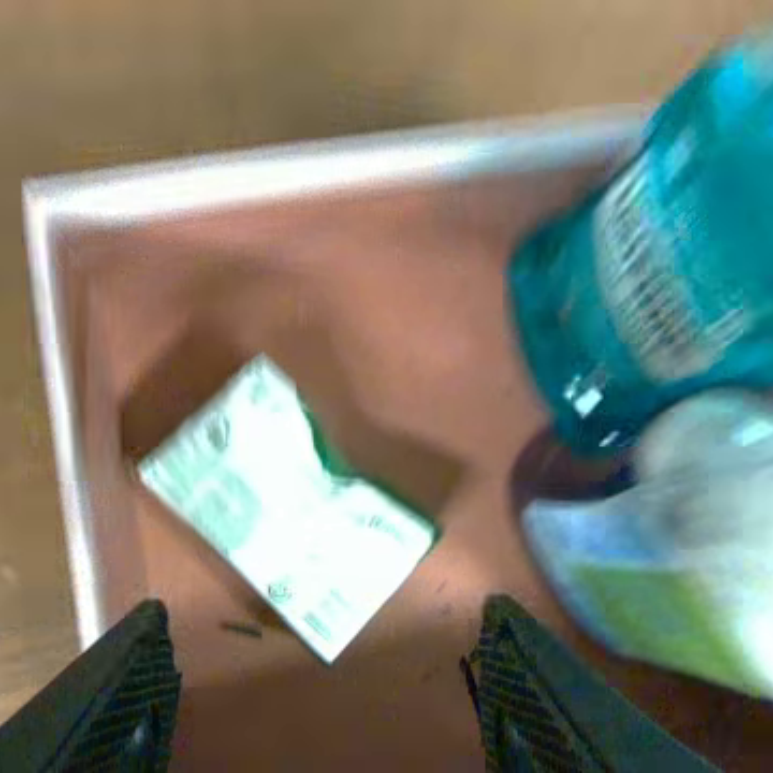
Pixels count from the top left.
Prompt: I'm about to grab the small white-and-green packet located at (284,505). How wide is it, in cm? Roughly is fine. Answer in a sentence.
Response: The real width of the small white-and-green packet located at (284,505) is roughly 5 centimetres.

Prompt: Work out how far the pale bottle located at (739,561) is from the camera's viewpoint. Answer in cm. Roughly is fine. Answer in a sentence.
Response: The distance from the camera to the pale bottle located at (739,561) is 15 centimetres.

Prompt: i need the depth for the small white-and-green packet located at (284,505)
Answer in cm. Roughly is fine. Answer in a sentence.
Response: From where the picture was taken, the small white-and-green packet located at (284,505) is about 22 centimetres away.

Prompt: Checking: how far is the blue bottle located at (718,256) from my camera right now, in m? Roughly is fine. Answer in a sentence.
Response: Seen from the camera, the blue bottle located at (718,256) lies at a depth of 0.16 metres.

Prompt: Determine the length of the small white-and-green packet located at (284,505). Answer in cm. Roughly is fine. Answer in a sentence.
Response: The longest measurement of the small white-and-green packet located at (284,505) is around 8 centimetres.

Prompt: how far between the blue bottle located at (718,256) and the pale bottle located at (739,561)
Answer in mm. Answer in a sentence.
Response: A straight line from the blue bottle located at (718,256) to the pale bottle located at (739,561) would be 69 millimetres long.

